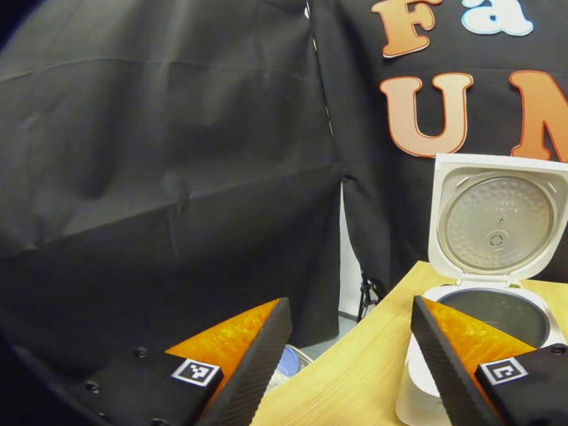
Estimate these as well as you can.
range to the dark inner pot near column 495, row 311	343 mm
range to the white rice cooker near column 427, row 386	185 mm
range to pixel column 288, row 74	864 mm
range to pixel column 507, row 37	385 mm
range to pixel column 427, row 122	741 mm
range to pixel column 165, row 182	564 mm
